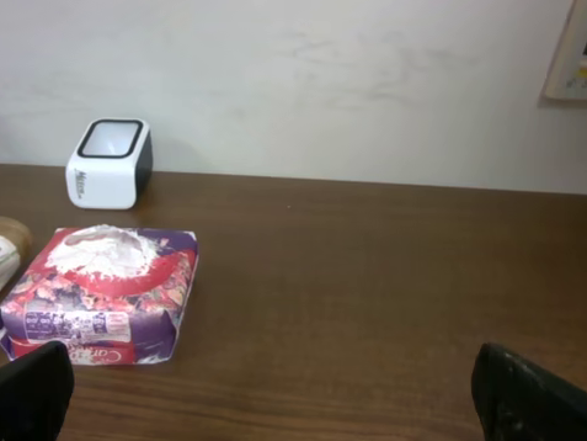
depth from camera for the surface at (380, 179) Looking through the camera, the surface at (380, 179) is about 0.643 meters away.
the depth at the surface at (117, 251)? The camera is separated from the surface at (117, 251) by 0.319 meters.
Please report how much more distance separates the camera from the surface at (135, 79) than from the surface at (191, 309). Compared with the surface at (191, 309), the surface at (135, 79) is farther from the lens by 0.211 meters.
